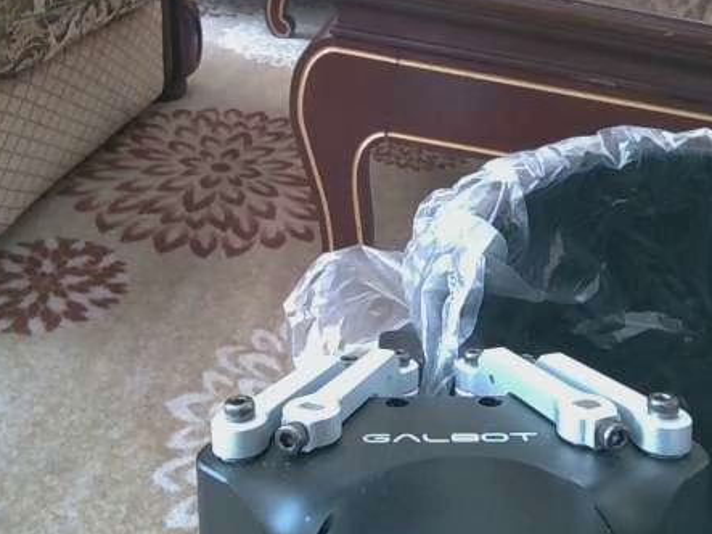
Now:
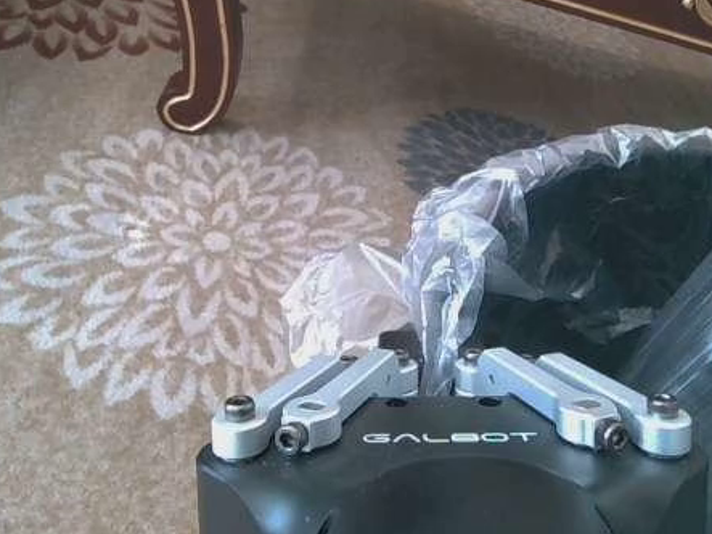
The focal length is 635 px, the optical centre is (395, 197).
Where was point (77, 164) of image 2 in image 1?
[231, 360]
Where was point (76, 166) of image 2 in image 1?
[230, 362]
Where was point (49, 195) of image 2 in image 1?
[207, 392]
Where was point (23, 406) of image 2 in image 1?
out of view
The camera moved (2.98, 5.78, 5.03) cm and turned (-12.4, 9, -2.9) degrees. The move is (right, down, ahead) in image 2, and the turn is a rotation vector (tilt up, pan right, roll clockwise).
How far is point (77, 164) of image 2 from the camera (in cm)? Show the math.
Match in image 1: (231, 360)
Lens distortion: small
Without the rotation = (231, 360) rotated by (12.4, -9, 2.9) degrees = (121, 213)
Parallax in y = 213 − 164 = 49 px
Pixels from centre = 213 − 197 = 16 px
Depth = (focal length × move down − pixels from centre × move ahead) / parallax = (635 × 5.78 − 16 × 5.03) / 49 = (3670.3 − 80.48) / 49 = 3589.82 / 49 = 73.3 cm
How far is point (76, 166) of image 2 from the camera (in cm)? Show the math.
Match in image 1: (230, 362)
Lens distortion: small
Without the rotation = (230, 362) rotated by (12.4, -9, 2.9) degrees = (120, 215)
Parallax in y = 215 − 166 = 49 px
Pixels from centre = 215 − 197 = 18 px
Depth = (focal length × move down − pixels from centre × move ahead) / parallax = (635 × 5.78 − 18 × 5.03) / 49 = (3670.3 − 90.54) / 49 = 3579.76 / 49 = 73.1 cm
